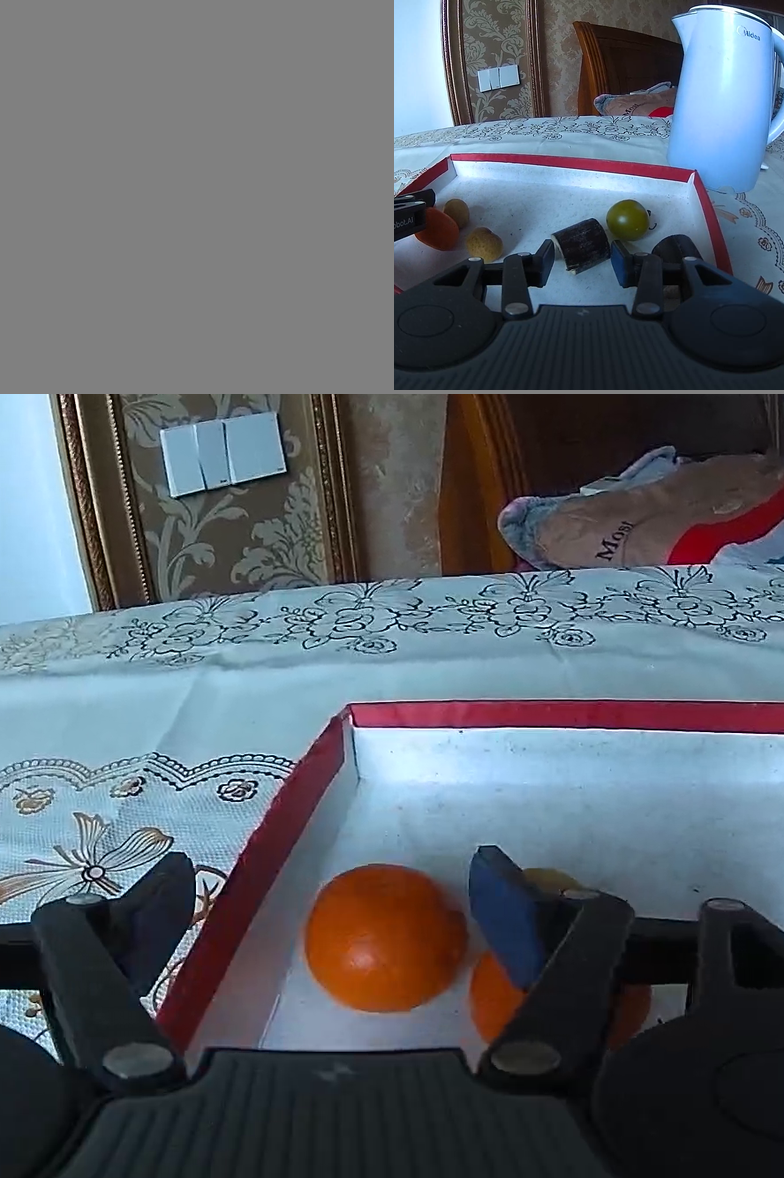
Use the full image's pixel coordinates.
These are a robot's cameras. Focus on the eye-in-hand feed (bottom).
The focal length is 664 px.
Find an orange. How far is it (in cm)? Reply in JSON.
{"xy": [384, 936], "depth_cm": 16.1}
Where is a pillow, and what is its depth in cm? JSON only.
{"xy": [693, 516], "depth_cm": 96.6}
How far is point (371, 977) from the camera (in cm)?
15.9
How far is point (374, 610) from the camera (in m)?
0.465
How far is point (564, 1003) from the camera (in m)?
0.070
